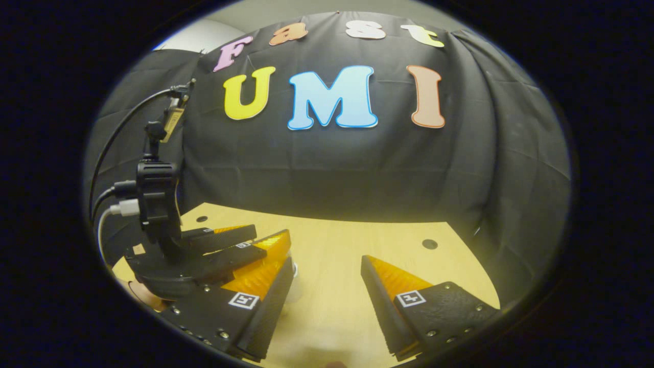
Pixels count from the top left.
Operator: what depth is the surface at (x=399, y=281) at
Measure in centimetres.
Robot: Approximately 9.1 cm
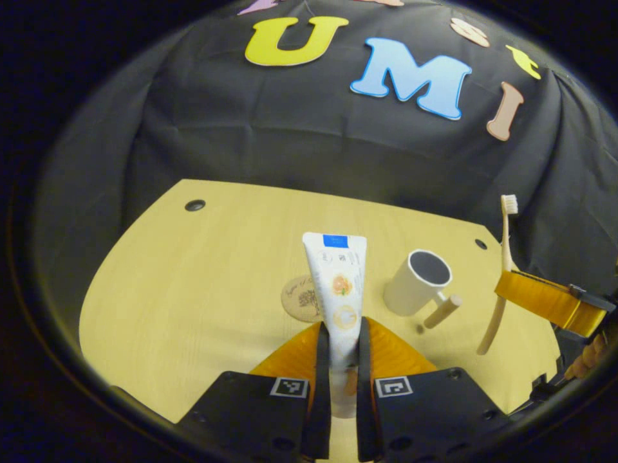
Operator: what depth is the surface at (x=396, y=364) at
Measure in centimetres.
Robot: Approximately 7.3 cm
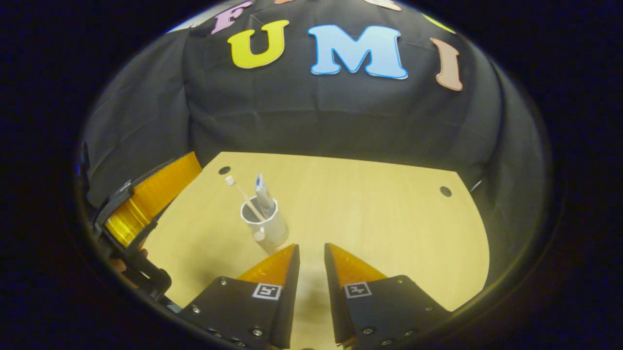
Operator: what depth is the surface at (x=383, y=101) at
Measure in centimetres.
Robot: Approximately 44.3 cm
